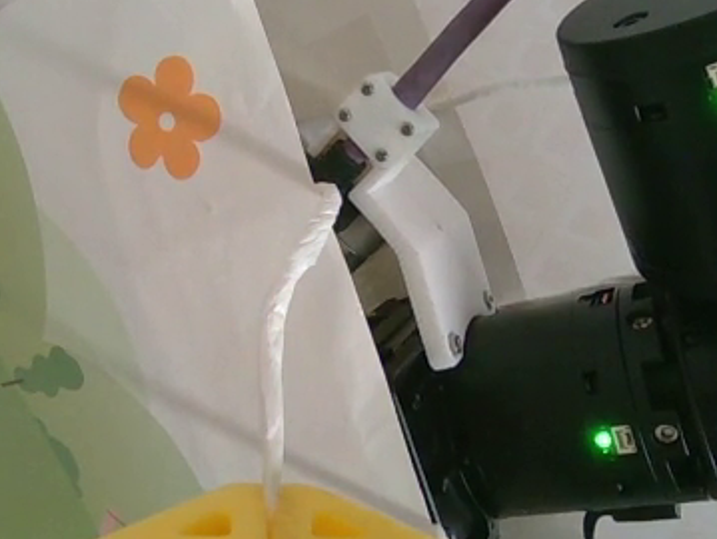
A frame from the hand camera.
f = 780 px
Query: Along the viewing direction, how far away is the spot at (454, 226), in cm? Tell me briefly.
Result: The depth is 22.4 centimetres.
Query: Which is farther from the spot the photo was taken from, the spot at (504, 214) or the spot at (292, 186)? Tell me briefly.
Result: the spot at (504, 214)
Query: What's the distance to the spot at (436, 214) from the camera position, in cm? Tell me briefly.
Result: I'd estimate 21.8 centimetres.
